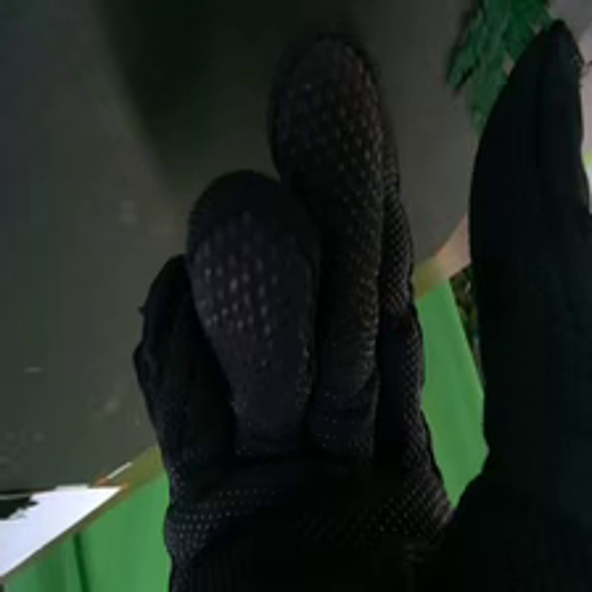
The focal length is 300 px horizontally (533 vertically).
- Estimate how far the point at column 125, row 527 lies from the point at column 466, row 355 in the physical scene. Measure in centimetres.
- About 148.5 cm.
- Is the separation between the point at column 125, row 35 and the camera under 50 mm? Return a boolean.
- false
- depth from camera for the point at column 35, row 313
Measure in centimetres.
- Roughly 12.4 cm from the viewpoint.
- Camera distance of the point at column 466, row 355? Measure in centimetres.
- Depth: 129.6 cm.
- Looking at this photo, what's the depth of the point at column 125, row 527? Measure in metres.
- I'd say 1.197 m.
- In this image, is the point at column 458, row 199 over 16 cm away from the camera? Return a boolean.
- true
